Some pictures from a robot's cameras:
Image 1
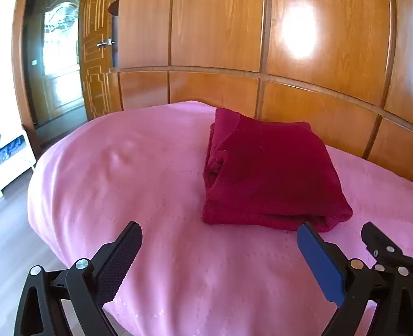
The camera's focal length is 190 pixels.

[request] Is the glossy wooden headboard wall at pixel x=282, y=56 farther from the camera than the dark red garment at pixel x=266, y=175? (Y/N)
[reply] Y
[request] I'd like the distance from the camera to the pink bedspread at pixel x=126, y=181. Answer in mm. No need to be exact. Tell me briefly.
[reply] Depth: 325 millimetres.
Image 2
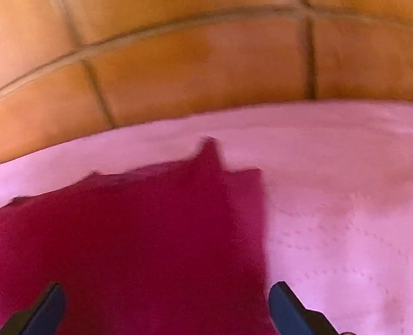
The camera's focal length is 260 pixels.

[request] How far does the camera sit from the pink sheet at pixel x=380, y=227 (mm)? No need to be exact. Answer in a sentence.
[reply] I'd say 199 millimetres.
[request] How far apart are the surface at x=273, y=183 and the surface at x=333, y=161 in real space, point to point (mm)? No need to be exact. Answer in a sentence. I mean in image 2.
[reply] It comes to 87 millimetres.
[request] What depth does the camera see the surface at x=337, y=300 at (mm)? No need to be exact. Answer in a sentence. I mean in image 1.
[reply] I'd say 52 millimetres.
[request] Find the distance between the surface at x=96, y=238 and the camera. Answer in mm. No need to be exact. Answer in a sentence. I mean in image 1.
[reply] I'd say 225 millimetres.
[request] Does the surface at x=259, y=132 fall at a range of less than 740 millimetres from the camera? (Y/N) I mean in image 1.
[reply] Y
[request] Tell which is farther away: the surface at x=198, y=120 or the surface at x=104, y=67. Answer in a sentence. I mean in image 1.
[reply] I'd go with the surface at x=104, y=67.
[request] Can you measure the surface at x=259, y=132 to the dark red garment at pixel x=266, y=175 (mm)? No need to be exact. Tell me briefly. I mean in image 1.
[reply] Close to 110 millimetres.
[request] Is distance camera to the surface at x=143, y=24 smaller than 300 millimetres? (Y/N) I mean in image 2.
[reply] N
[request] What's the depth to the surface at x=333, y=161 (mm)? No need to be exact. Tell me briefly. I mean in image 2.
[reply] 288 millimetres from the camera.
